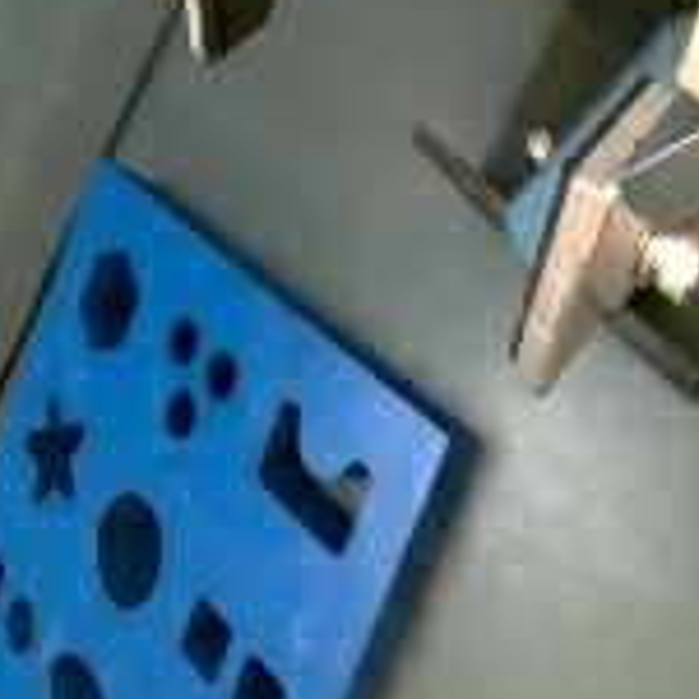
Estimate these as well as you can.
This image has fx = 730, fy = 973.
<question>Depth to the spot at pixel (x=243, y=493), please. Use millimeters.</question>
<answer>331 millimeters.</answer>
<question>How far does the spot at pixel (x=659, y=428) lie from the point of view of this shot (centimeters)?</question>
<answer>30.2 centimeters.</answer>
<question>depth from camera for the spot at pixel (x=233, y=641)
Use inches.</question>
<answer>12.9 inches.</answer>
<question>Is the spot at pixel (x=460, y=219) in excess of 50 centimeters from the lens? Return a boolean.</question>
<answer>False</answer>
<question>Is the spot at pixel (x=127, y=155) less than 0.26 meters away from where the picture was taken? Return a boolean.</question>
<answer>False</answer>
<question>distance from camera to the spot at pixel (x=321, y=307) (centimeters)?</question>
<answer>37.7 centimeters.</answer>
